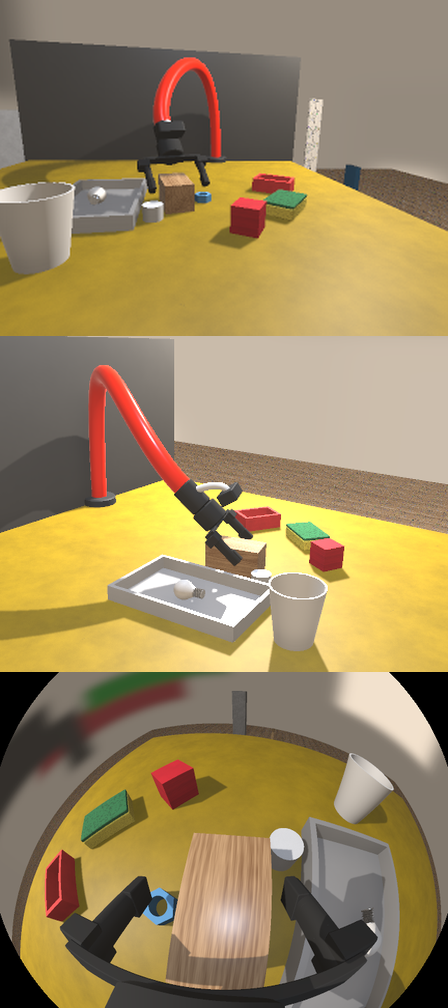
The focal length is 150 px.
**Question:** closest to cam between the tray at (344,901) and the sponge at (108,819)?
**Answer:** the tray

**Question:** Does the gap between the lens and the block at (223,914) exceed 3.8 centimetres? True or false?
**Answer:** true

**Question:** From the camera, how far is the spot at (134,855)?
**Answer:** 16.6 centimetres

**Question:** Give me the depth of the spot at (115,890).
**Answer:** 14.0 centimetres

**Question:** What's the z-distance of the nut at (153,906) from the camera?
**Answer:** 12.7 centimetres

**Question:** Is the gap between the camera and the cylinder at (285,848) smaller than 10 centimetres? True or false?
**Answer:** false

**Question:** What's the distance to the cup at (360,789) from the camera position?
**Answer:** 13.0 centimetres

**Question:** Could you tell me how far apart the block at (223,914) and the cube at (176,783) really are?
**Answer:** 16.9 centimetres

